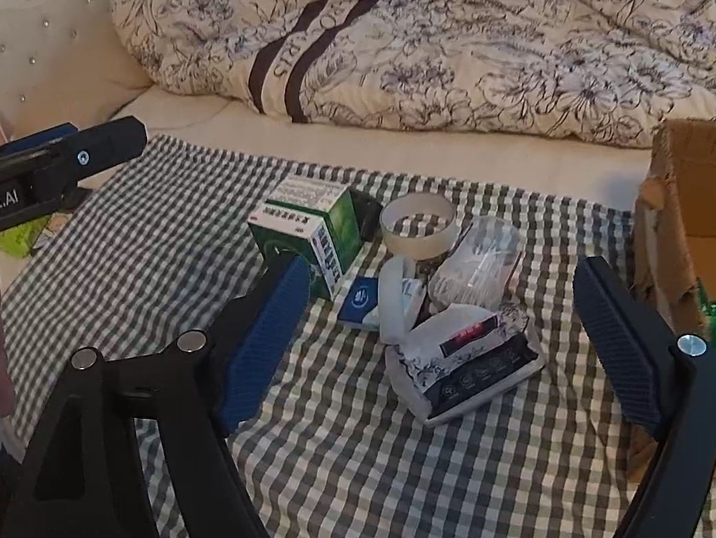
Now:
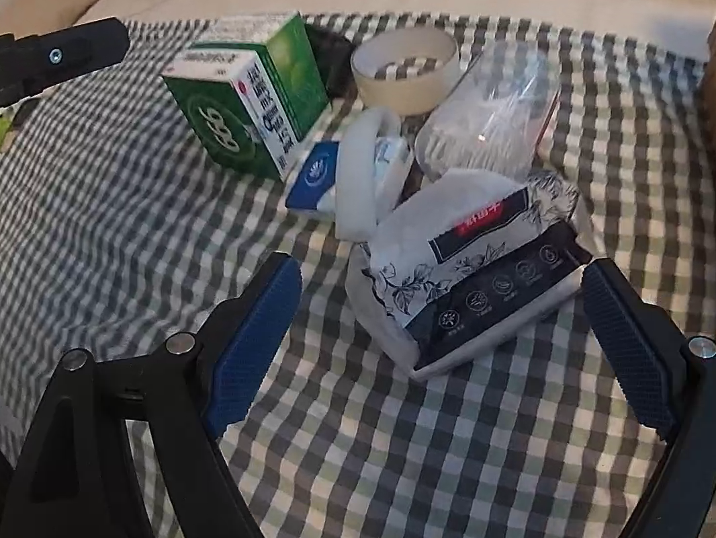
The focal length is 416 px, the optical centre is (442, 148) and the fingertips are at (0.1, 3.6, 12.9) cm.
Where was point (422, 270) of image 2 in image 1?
[434, 361]
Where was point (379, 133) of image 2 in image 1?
[404, 275]
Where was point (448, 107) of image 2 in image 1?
[449, 262]
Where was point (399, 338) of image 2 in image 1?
[420, 399]
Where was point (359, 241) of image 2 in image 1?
[392, 344]
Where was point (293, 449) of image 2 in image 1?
[347, 471]
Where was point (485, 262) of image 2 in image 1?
[471, 357]
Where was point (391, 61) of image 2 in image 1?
[406, 216]
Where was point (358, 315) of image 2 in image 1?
[394, 386]
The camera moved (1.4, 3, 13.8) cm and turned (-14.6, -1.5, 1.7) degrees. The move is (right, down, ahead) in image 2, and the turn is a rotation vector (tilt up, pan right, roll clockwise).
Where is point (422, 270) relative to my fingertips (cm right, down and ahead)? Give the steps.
Same point in image 1: (434, 361)
Lens distortion: too large to triangulate
Depth by eye ≈ 17.1 cm
Right of the camera ≈ -0.9 cm
Down from the camera ≈ 5.2 cm
Offset = (right, down, depth) − fingertips = (-0.9, 5.2, 17.1) − (0.1, 3.6, 12.9) = (-1.0, 1.6, 4.2) cm
Would closing now pinch that exact spot? no
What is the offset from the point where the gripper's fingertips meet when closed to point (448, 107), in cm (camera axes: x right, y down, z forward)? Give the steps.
Same point in image 1: (449, 262)
Lens distortion: too large to triangulate
Depth by eye ≈ 22.4 cm
Right of the camera = (x − centre x) × depth / focal length = (448 − 442) × 22.4 / 416 = 0.3 cm
Down from the camera = (y − centre y) × depth / focal length = (107 − 148) × 22.4 / 416 = -2.2 cm
Offset = (right, down, depth) − fingertips = (0.3, -2.2, 22.4) − (0.1, 3.6, 12.9) = (0.2, -5.8, 9.5) cm
Would closing now pinch that exact spot? no
